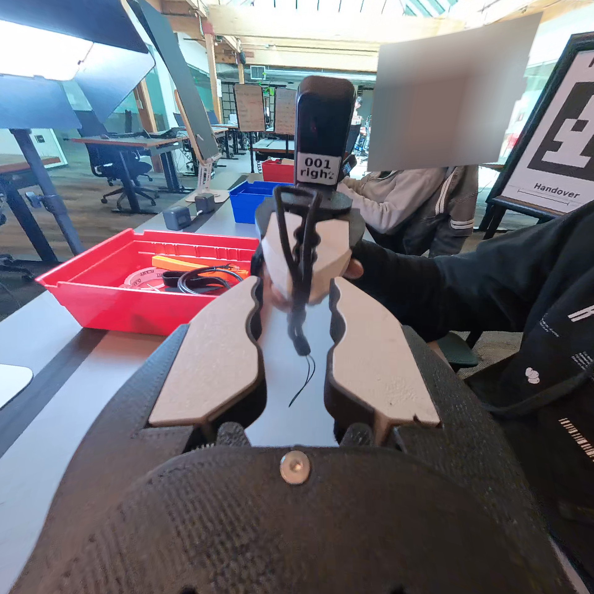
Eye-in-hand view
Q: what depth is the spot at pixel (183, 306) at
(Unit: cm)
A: From where the picture was taken, the spot at pixel (183, 306) is about 36.3 centimeters away.
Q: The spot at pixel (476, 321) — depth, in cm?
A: The range from the camera to the spot at pixel (476, 321) is 37.0 centimeters.
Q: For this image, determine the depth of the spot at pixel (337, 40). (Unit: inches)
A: Seen from the camera, the spot at pixel (337, 40) lies at a depth of 190.4 inches.
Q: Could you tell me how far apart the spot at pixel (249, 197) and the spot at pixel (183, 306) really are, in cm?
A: The estimated distance from the spot at pixel (183, 306) to the spot at pixel (249, 197) is 55.4 centimeters.
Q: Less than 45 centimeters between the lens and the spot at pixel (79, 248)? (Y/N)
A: N
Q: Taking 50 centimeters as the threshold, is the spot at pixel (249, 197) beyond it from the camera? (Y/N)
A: Y
